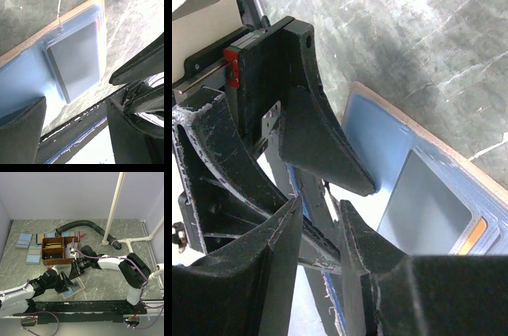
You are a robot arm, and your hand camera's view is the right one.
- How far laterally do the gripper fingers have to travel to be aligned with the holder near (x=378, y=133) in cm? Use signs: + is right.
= 3.8
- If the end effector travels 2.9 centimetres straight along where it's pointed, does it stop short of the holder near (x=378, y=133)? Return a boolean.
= true
